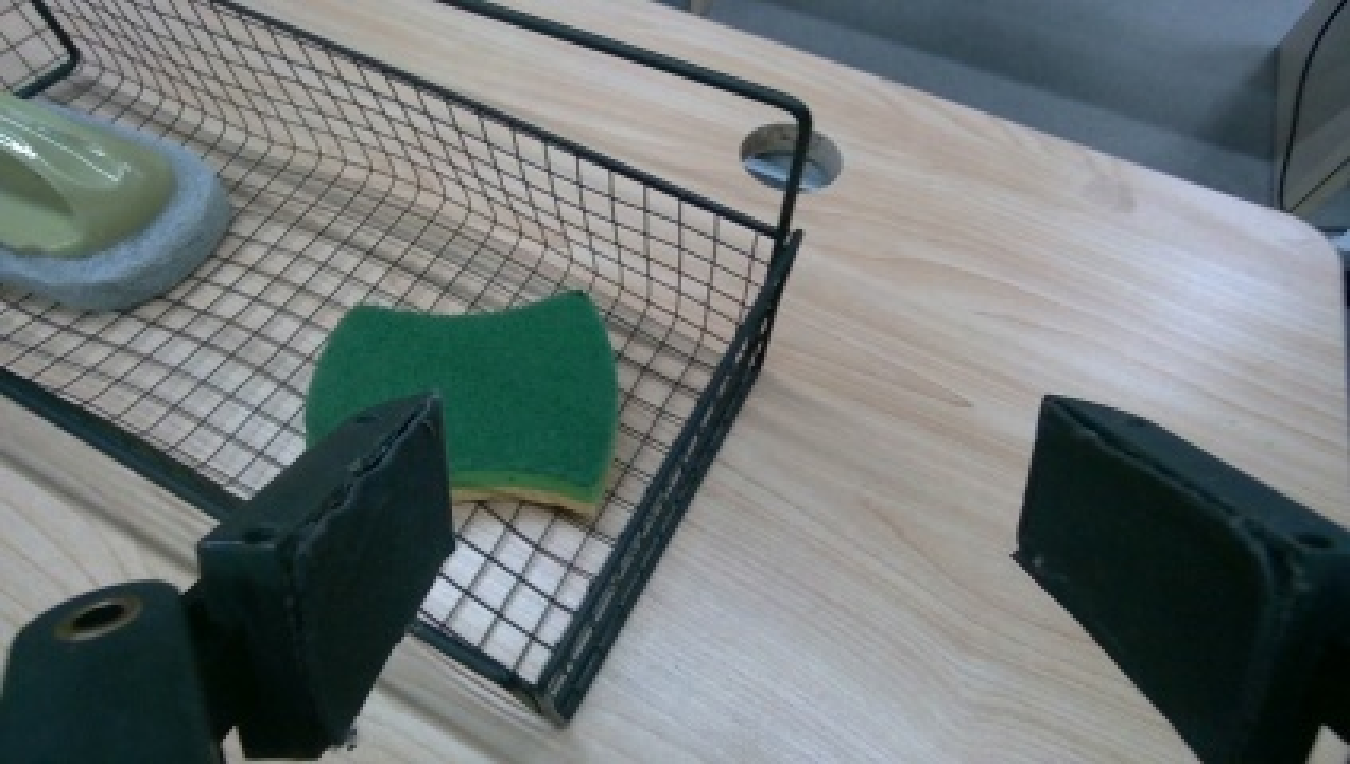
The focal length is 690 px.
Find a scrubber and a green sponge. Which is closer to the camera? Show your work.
Scrubber: pixel (116, 208), depth: about 25.5 cm
Green sponge: pixel (517, 364), depth: about 23.0 cm
Depths: 23.0 < 25.5
Closer to the camera: green sponge
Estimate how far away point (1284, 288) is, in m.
0.30
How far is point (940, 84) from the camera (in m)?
1.38
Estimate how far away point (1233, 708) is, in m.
0.06
